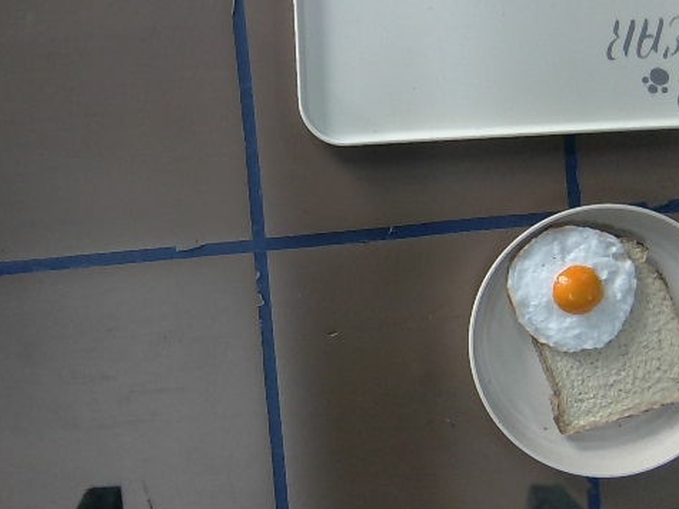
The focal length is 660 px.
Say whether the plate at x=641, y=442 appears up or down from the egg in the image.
down
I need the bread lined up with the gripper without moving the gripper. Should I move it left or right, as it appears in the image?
left
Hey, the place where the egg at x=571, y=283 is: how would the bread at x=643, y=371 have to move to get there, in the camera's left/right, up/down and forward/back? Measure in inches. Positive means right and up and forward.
-2.4, +2.5, -0.7
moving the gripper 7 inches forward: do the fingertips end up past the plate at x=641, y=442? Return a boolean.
False
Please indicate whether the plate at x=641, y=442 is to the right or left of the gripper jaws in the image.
right
